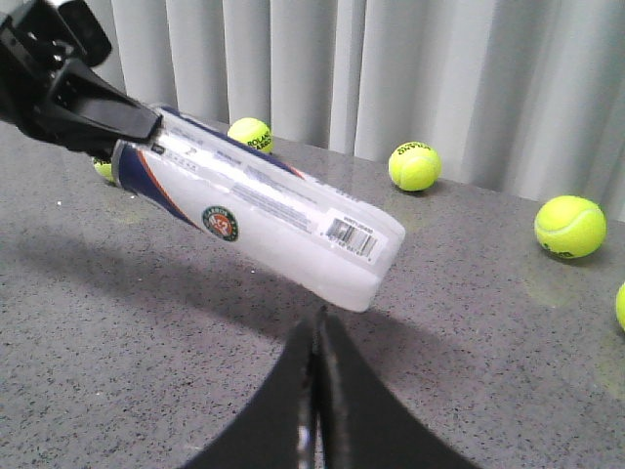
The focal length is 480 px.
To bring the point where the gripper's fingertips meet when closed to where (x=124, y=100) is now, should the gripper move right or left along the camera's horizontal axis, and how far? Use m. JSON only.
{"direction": "left", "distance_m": 0.129}

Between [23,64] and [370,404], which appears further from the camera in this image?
[23,64]

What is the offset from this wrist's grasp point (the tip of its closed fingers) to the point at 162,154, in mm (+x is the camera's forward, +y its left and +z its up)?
(207, 101, 78)

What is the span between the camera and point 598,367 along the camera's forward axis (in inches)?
15.41

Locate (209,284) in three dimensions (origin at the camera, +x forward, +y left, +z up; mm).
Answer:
(467, 97, -60)

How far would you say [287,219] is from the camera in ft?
0.993

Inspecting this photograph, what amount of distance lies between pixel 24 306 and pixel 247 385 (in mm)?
223

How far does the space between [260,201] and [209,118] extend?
659 millimetres

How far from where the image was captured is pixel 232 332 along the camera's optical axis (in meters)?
0.412

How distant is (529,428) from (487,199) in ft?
1.197

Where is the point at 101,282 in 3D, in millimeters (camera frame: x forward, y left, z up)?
(463, 199, -57)

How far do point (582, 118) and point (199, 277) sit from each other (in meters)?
0.500

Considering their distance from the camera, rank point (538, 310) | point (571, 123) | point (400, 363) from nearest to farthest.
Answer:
1. point (400, 363)
2. point (538, 310)
3. point (571, 123)

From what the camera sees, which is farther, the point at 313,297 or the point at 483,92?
the point at 483,92

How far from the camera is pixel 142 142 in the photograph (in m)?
0.324

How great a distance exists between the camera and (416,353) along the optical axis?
39.8 cm

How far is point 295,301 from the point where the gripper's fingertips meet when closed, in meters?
0.336

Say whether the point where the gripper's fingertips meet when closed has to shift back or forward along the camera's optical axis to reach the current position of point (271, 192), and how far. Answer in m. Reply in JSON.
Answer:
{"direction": "forward", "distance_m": 0.193}

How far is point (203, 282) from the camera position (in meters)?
0.469

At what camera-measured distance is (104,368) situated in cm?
37.3

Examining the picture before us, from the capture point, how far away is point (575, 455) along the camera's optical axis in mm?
322

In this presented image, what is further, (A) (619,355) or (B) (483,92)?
(B) (483,92)

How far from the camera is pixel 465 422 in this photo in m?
0.341

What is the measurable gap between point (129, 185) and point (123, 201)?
289 millimetres

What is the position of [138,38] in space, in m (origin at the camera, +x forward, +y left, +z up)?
(0.940, 0.332, 0.358)

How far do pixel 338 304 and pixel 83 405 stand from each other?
7.81 inches

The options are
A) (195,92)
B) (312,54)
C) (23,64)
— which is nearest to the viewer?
(23,64)
